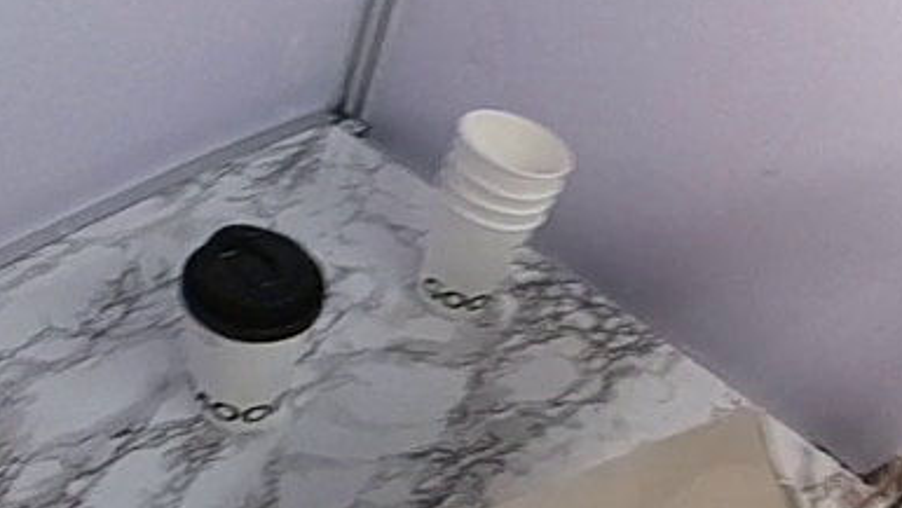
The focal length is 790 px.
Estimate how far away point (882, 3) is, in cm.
56.2
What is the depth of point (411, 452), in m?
0.549
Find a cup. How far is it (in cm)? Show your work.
Position in the image: (249, 284)
Endpoints: (184, 305), (302, 351)
Span in pixels = √((302 - 184)² + (351 - 305)²) = 127 px
Actual span ≈ 7.5 cm
Depth = focal length × actual span / span in pixels = 790 × 7.5 / 127 = 46.7 cm
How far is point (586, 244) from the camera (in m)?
0.834
